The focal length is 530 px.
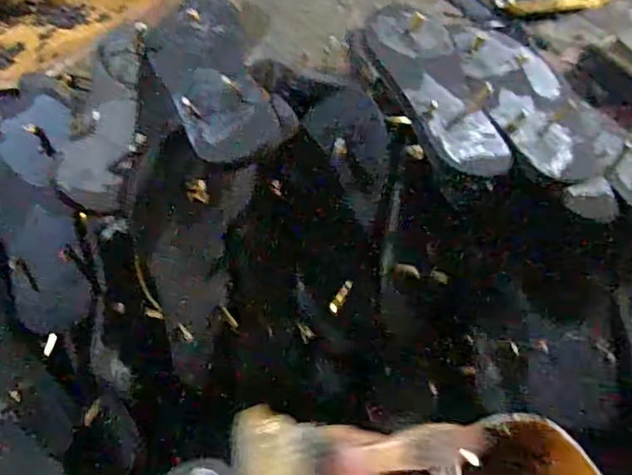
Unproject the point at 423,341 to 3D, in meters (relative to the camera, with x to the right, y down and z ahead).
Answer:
(0.099, 0.099, 0.542)

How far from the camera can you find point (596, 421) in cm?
57.0

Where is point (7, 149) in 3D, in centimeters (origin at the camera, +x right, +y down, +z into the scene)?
(-30.8, -8.7, 48.3)

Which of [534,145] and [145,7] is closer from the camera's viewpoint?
[534,145]

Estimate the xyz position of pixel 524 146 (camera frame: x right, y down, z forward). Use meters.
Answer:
(0.183, -0.084, 0.504)

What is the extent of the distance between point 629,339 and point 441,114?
294mm

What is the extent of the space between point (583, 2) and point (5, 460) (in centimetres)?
113.5

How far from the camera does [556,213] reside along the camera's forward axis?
0.535m

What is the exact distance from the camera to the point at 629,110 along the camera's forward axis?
0.846 meters

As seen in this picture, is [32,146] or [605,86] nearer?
[32,146]

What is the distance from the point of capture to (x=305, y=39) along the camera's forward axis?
35.52 inches

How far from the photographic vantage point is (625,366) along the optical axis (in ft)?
1.885

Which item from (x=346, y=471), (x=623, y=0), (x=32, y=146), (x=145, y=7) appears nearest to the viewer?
(x=346, y=471)

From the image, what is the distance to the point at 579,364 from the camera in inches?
22.38

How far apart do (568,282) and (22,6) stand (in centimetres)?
88.3

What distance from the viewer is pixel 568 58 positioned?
3.078ft

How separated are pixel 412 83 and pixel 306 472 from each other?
364 millimetres

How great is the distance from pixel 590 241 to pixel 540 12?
592 mm

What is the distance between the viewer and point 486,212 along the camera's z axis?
518 millimetres

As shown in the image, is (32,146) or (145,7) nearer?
(32,146)

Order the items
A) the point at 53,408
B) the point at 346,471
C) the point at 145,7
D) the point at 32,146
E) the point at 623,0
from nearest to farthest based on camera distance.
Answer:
the point at 346,471 → the point at 32,146 → the point at 53,408 → the point at 145,7 → the point at 623,0

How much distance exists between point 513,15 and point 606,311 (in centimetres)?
61.9

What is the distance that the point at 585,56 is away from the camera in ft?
3.017
